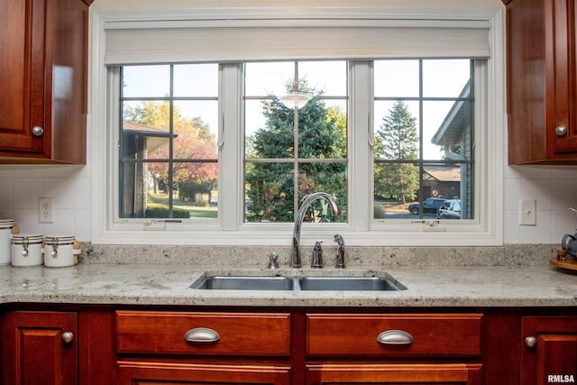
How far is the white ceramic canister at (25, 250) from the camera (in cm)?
161.2
